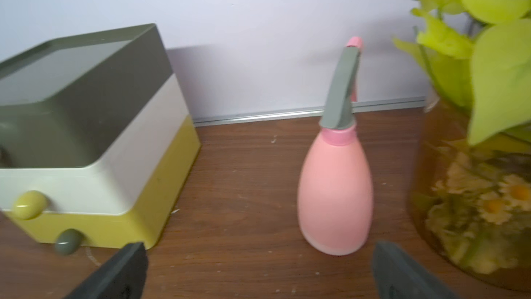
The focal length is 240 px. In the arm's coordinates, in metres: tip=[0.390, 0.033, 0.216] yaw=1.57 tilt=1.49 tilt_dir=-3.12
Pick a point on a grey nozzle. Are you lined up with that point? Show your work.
Grey nozzle: at (338, 91)
Going straight down, the gripper lands: below the picture
Gap right in the picture ≈ 0.070 m
Gap up in the picture ≈ 0.127 m
Picture right, in the arm's axes = (cos(yaw), sin(yaw)) = (cos(1.57), sin(1.57)) = (0.001, 1.000)
Picture up, in the arm's axes = (-sin(yaw), cos(yaw)) = (-1.000, 0.001)
Move = gap right · picture right + gap up · picture up = 0.070 · (0.001, 1.000) + 0.127 · (-1.000, 0.001) = (-0.127, 0.070) m
Target = tip + move = (0.390, 0.033) + (-0.127, 0.070) = (0.263, 0.103) m
Length of the move = √((-0.127)² + 0.070²) = 0.145 m
Lined up (within 0.02 m)? 0.145 ≥ 0.02, so no
